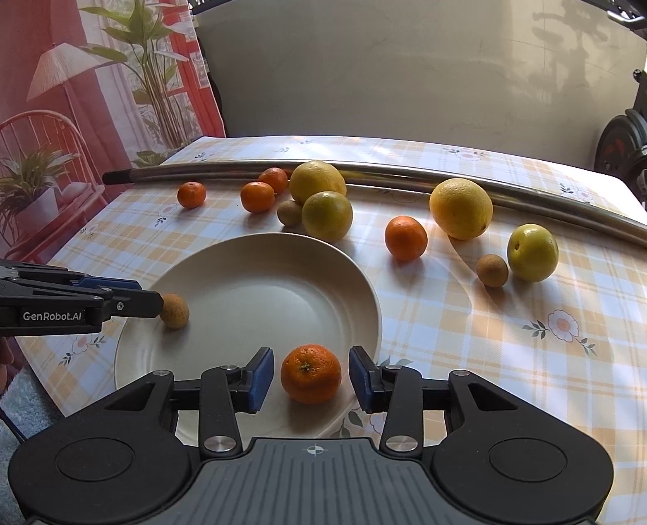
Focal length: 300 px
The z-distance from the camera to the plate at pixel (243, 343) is 21.8 centimetres.
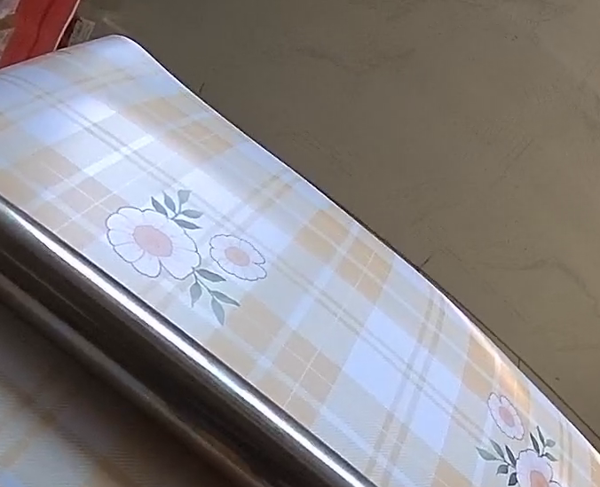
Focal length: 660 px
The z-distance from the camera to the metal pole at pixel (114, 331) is 18.8 centimetres.
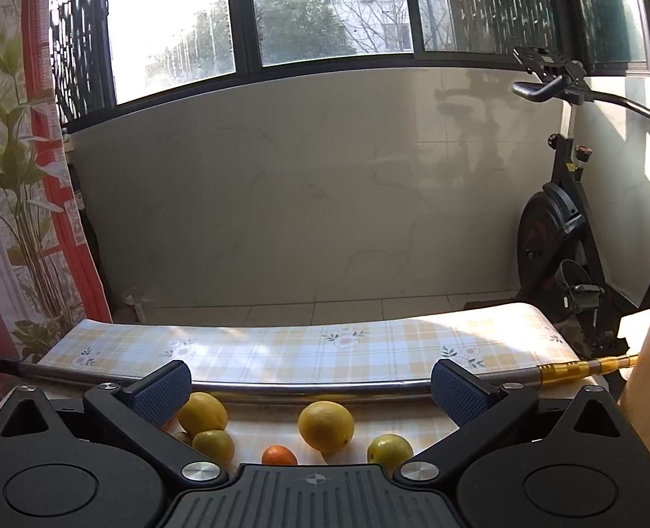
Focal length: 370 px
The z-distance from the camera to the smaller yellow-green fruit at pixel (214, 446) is 34.3 centimetres.
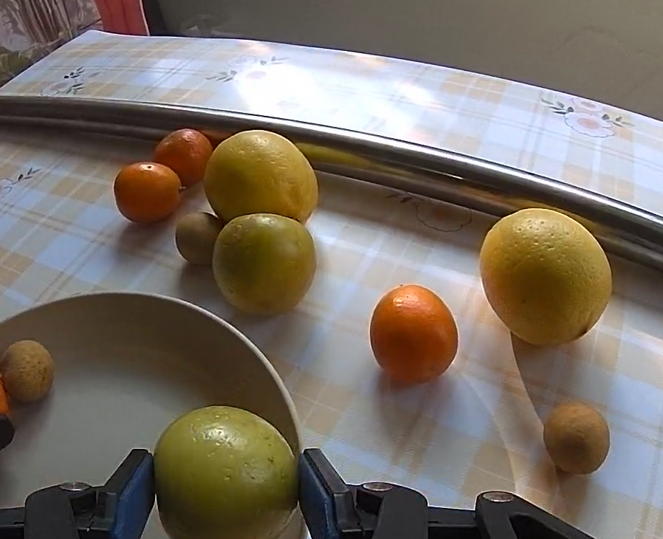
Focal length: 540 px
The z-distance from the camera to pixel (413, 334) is 21.3 centimetres.
